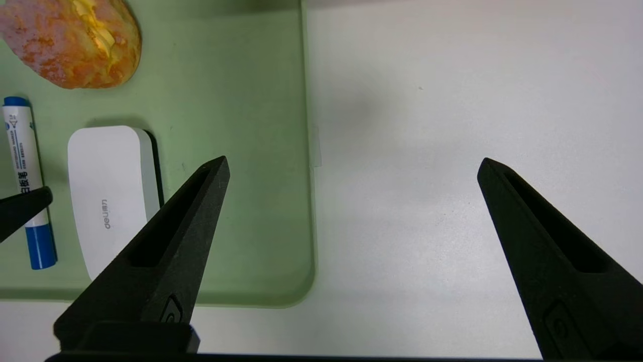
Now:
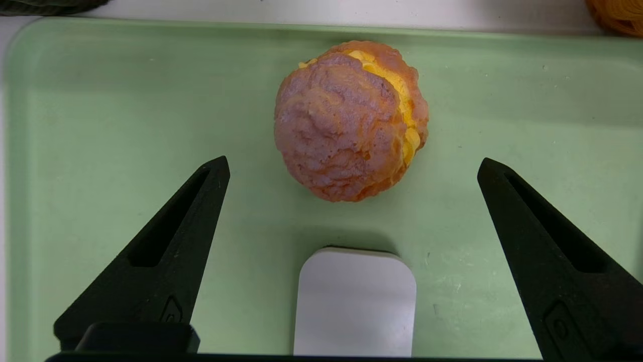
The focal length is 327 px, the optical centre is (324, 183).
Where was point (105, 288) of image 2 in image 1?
on the gripper
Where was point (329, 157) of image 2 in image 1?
[24, 46]
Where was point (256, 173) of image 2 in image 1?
[48, 88]
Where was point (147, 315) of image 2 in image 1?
on the gripper
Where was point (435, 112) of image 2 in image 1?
[153, 21]
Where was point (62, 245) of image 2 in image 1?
out of view
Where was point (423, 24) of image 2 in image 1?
out of view
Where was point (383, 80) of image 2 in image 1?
out of view
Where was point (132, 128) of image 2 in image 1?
out of view
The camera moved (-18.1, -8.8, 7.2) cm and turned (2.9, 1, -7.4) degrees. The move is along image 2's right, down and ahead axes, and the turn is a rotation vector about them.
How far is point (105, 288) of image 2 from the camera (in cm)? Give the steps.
Match in image 1: it moves with the camera, so can't triangulate
Estimated depth: about 6.6 cm
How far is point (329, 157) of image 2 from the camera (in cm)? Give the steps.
Match in image 1: (24, 46)
Lens distortion: small
With the camera's turn undone = (24, 46) rotated by (-2.9, -1, 7.4) degrees = (39, 26)
Parallax in x = 39 - 329 = -290 px
Pixels from centre = 39 - 324 = -285 px
Depth = (focal length * move right - pixels from centre * move ahead) / parallax = (327 * (-18.1) - (-285) * 7.2) / (-290) = (-5918.7 - (-2052)) / (-290) = -3866.7 / (-290) = 13.3 cm
